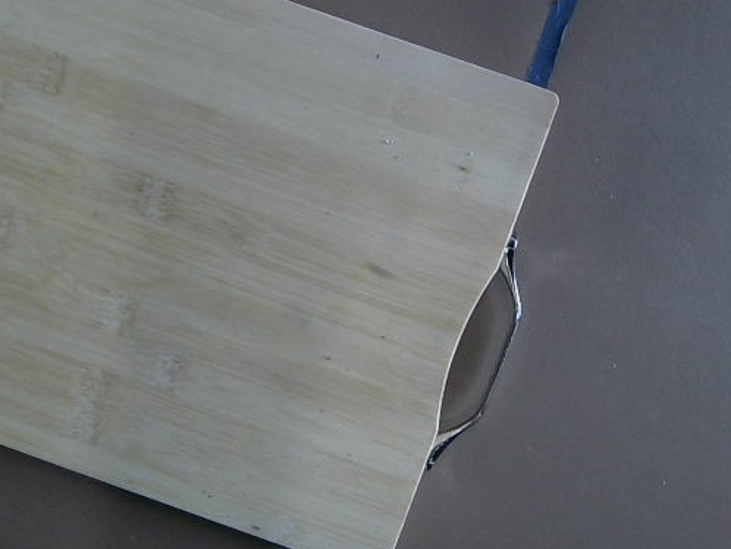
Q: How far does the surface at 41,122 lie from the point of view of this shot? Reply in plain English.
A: In camera coordinates, the surface at 41,122 has a depth of 314 millimeters.
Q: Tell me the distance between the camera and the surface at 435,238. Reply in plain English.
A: The camera sees the surface at 435,238 at a depth of 305 millimeters.
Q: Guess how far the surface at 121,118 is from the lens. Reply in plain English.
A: Relative to the camera, the surface at 121,118 sits at a depth of 311 millimeters.
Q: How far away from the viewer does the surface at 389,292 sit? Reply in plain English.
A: Relative to the camera, the surface at 389,292 sits at a depth of 309 millimeters.
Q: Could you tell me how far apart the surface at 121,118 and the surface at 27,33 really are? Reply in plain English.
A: Between the surface at 121,118 and the surface at 27,33, the distance is 57 millimeters.
